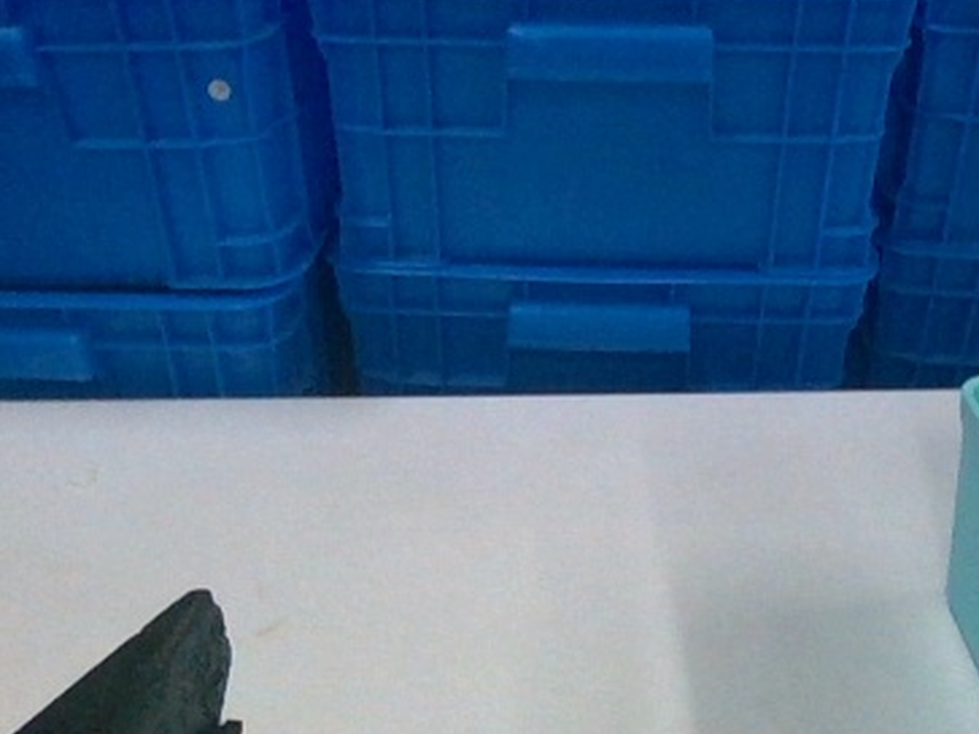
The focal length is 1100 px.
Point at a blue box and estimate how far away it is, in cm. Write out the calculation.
Location: (659, 117)
Edge pixels: (331, 62), (889, 75)
Size in pixels = sqrt((889 - 331)^2 + (75 - 62)^2) = 558 px
True size ≈ 28.7 cm
Distance from the camera = focal length * true size / size in pixels = 1100 * 28.7 / 558 = 56.6 cm
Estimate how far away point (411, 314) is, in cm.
63.3
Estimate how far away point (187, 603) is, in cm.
9.7
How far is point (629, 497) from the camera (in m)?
0.523
